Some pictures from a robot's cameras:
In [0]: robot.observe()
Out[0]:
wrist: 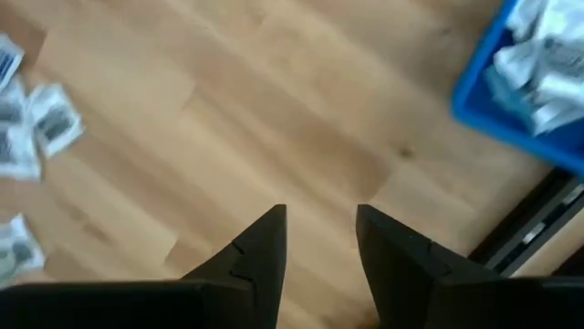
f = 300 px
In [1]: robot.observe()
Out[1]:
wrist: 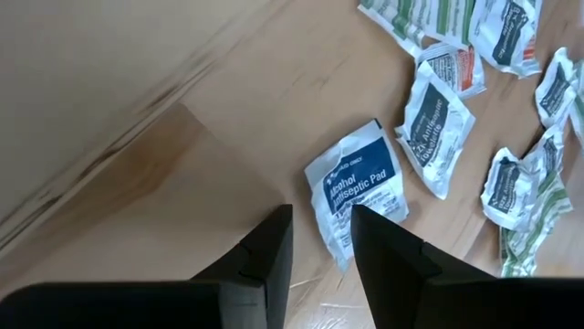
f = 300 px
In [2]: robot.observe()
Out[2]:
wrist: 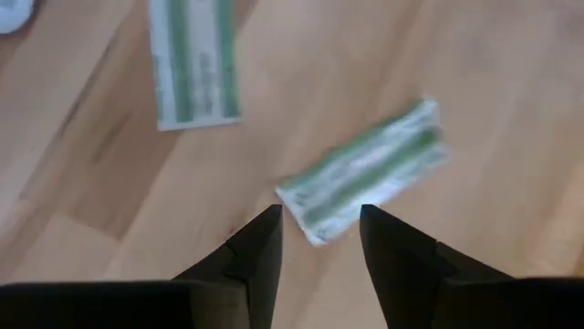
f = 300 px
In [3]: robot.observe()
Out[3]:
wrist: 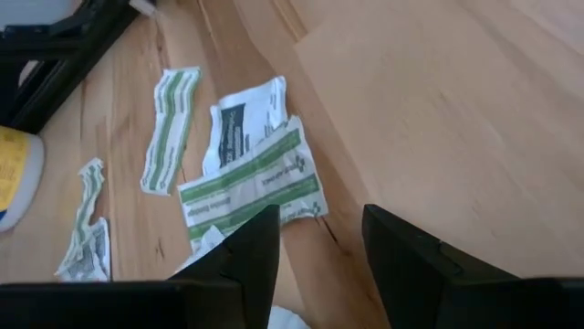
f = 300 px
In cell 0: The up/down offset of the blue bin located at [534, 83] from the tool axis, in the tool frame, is 0.040 m up.
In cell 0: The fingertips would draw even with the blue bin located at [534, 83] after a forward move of 0.074 m.
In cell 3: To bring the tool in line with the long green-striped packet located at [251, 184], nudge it left.
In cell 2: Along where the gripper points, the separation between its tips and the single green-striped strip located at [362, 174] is 0.042 m.
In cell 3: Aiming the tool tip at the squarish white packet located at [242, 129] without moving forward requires 0.039 m left and 0.018 m up.
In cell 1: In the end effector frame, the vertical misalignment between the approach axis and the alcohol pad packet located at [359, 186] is 0.004 m up.
